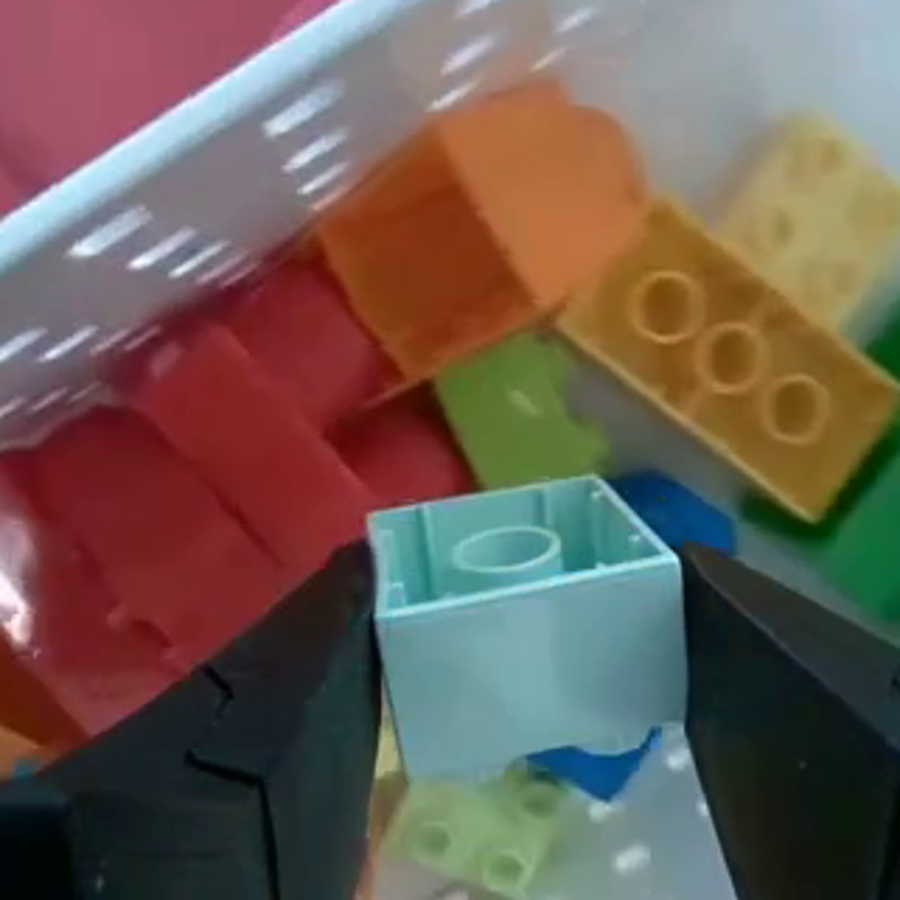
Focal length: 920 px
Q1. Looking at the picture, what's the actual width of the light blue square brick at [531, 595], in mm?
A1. 31 mm.

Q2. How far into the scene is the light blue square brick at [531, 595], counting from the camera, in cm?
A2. 9.2 cm.

